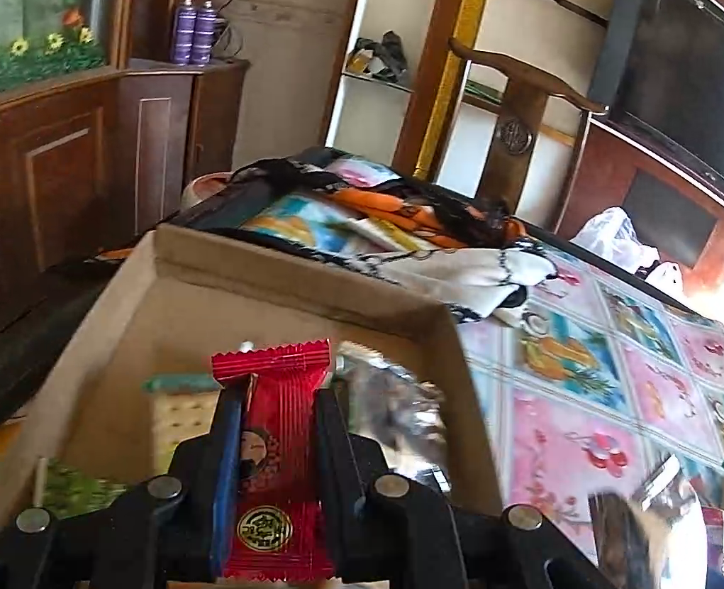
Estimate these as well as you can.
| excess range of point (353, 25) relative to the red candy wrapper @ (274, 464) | 42.3 inches. |
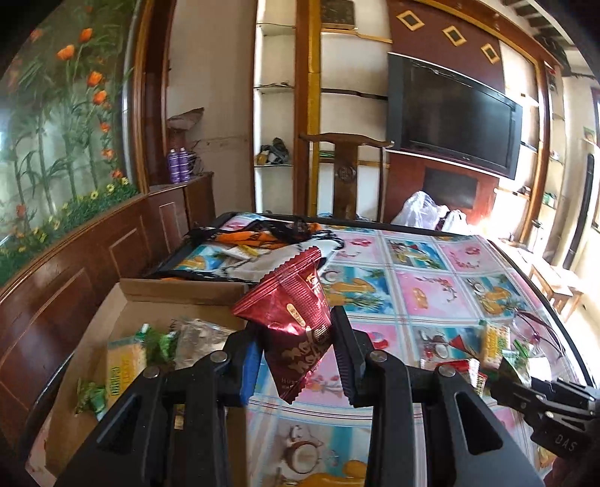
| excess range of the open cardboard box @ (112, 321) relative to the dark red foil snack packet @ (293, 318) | 5.4 inches. |
